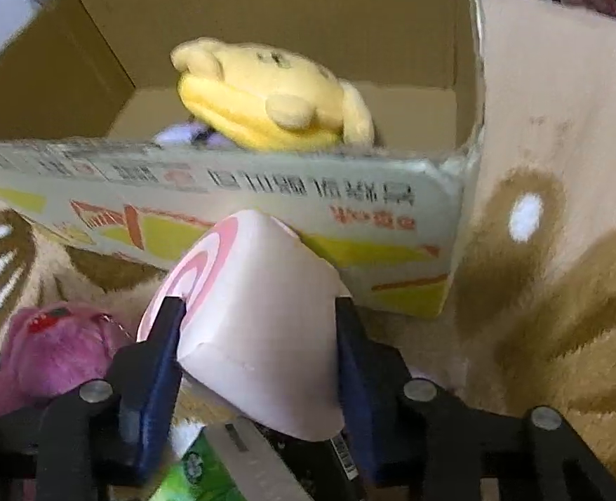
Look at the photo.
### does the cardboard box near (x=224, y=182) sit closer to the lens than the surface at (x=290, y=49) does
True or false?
true

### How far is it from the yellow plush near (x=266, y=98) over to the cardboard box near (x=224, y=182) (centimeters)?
7.9 centimetres

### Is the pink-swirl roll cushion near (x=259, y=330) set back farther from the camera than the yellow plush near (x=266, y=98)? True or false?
false

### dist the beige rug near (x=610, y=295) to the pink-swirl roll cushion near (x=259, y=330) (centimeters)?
17.0 centimetres

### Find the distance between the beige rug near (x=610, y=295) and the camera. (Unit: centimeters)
16.9 centimetres

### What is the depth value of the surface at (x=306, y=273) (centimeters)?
11.8 centimetres

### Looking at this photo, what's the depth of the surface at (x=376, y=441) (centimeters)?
7.1 centimetres

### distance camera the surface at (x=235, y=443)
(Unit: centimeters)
13.6 centimetres

